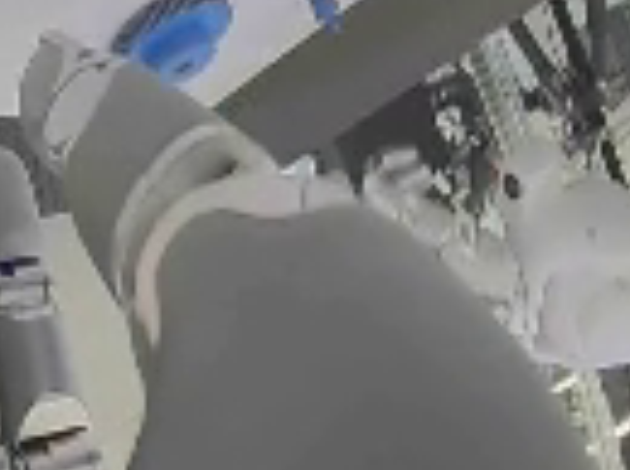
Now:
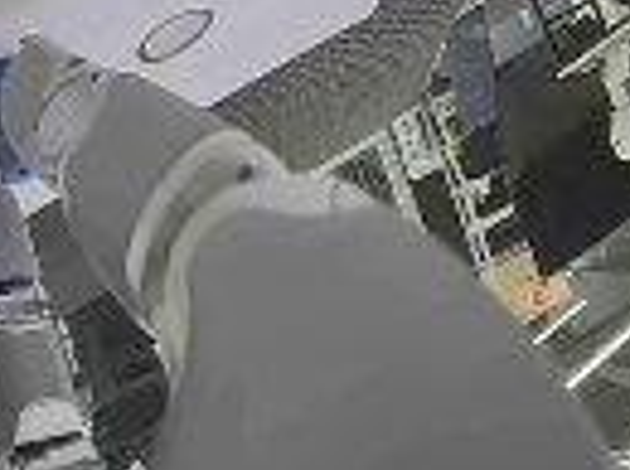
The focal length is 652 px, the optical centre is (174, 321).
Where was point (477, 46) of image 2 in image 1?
out of view
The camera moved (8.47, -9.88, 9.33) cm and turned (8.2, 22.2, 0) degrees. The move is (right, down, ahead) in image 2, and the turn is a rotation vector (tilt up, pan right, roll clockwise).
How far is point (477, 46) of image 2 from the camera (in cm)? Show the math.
In image 1: out of view, so can't triangulate
Estimated depth ≈ 161.7 cm
